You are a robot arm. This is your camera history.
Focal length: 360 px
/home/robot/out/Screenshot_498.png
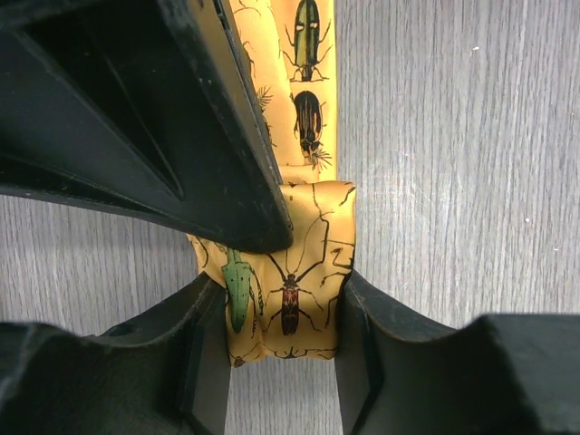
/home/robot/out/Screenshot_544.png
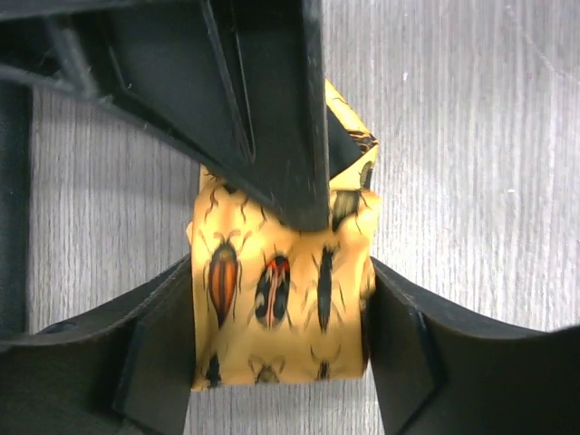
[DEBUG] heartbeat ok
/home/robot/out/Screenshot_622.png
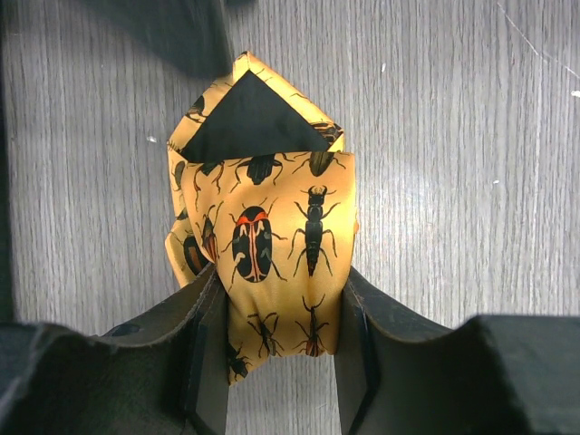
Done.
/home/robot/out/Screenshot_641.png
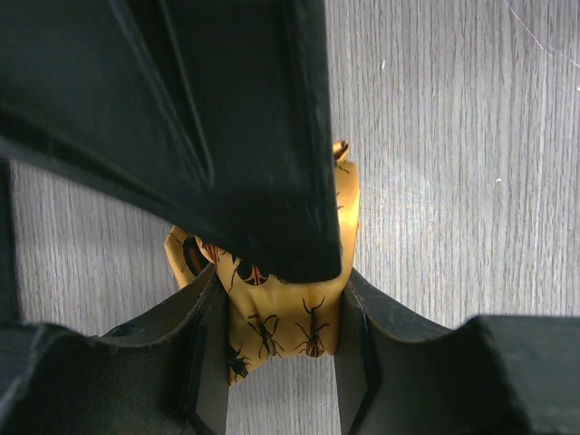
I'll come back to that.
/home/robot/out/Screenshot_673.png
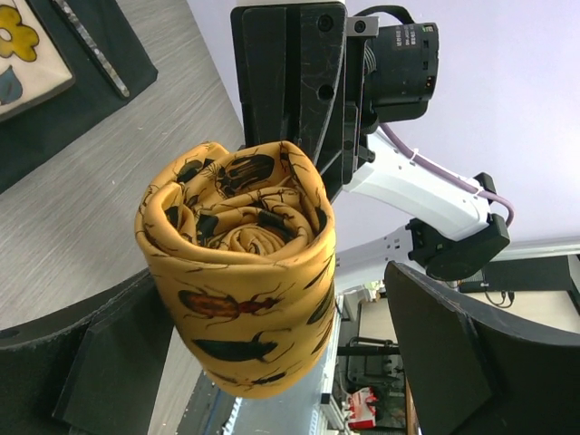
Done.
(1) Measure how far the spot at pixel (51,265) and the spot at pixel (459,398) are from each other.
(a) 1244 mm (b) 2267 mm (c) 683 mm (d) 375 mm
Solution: (d)
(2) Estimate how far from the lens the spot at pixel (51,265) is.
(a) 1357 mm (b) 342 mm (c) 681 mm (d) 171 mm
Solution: (b)
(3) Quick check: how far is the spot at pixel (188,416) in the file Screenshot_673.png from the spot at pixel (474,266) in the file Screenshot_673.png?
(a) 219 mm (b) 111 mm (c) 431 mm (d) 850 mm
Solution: (c)
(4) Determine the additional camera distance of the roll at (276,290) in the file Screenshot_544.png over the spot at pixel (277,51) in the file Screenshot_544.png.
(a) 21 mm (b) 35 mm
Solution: (b)
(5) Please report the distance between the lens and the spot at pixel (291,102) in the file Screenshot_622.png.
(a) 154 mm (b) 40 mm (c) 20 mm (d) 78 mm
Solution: (a)
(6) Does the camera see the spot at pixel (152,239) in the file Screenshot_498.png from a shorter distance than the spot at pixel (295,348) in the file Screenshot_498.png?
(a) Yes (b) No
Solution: (b)
